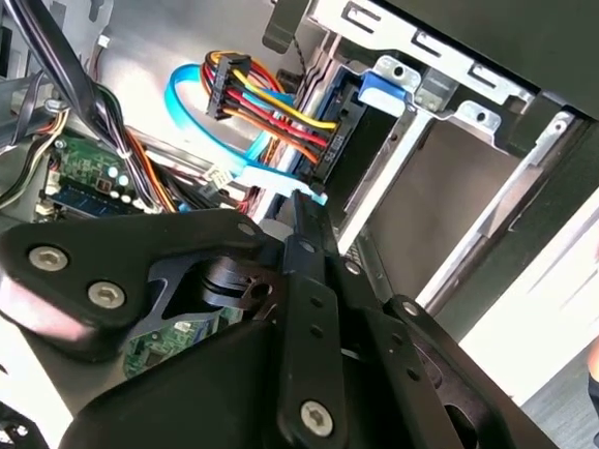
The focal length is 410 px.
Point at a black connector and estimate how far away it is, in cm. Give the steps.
Location: (231, 62)
Opposite edges: (213, 117), (239, 54)
Size in the image = √((239 - 213)² + (117 - 54)²) = 68 px
Physical size ≈ 2.5 cm
Depth = focal length × physical size / size in the image = 410 × 2.5 / 68 = 15.1 cm
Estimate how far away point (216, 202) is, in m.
0.285
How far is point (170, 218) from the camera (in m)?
0.103
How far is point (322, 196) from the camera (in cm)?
17.3
